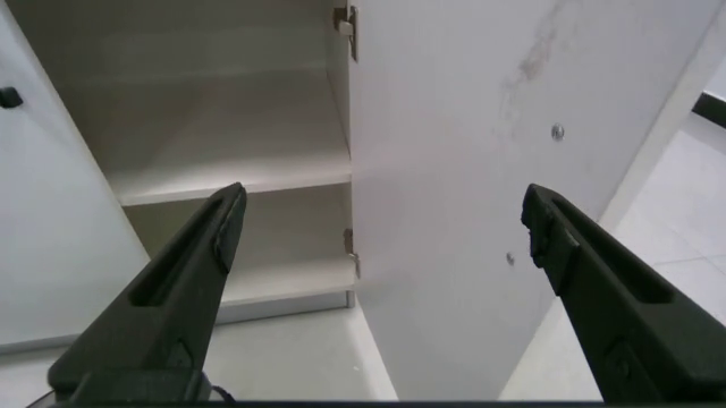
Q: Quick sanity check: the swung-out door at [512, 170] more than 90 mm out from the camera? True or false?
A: True
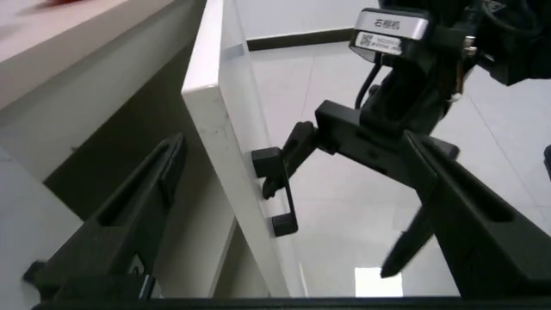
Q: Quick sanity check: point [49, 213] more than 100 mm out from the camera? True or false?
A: True
